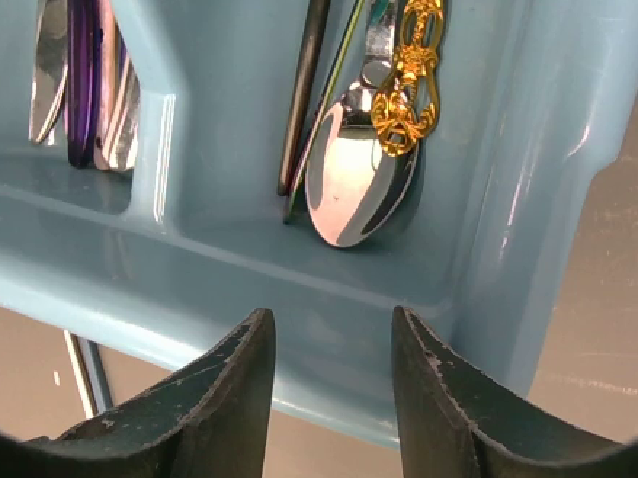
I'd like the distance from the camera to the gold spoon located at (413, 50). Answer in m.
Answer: about 0.203 metres
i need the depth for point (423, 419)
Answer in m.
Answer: about 0.093 metres
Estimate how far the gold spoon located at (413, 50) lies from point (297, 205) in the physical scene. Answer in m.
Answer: about 0.074 metres
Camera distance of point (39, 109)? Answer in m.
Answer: about 0.270 metres
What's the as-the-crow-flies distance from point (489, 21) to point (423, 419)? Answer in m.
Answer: about 0.154 metres
